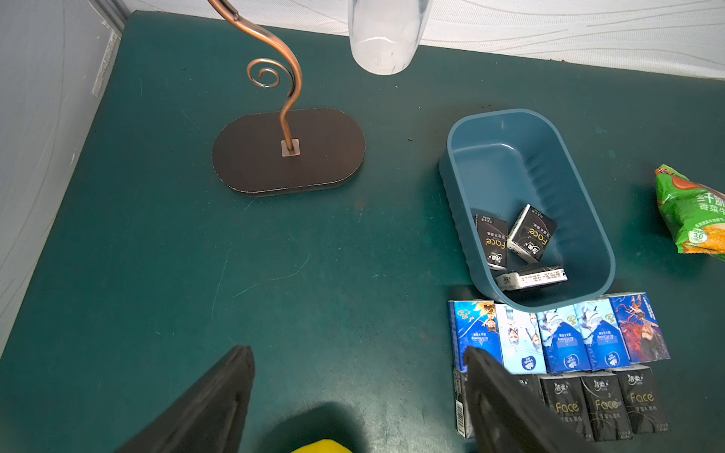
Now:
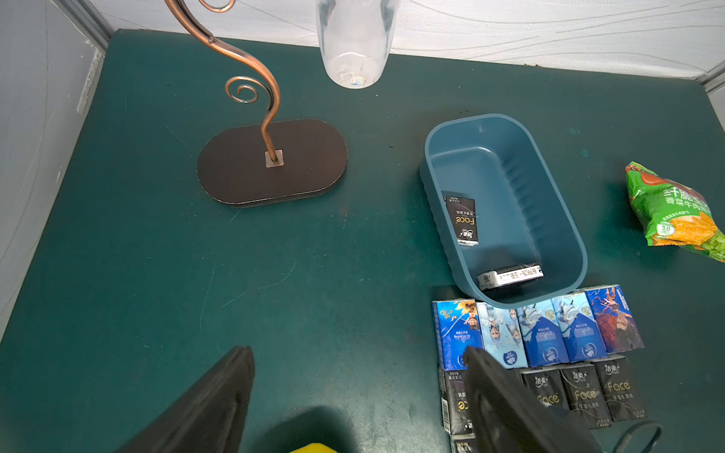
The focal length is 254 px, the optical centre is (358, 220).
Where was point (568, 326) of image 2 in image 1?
[590, 333]
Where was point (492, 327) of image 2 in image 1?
[510, 331]
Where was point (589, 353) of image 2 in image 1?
[612, 362]
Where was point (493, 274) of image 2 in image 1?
[514, 276]
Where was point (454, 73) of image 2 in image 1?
[477, 66]
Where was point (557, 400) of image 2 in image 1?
[577, 409]
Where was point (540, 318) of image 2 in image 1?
[562, 323]
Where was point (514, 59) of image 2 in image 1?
[539, 54]
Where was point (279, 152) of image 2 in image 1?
[295, 141]
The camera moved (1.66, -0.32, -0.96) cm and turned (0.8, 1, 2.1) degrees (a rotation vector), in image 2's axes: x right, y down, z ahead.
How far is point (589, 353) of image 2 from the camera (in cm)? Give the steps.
Match in image 1: (612, 362)
Lens distortion: small, but non-square pixels can throw off triangulation
Depth ~ 31.3 cm
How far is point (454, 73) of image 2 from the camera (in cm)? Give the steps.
Match in image 1: (477, 66)
Lens distortion: small, but non-square pixels can throw off triangulation
Depth ~ 46.1 cm
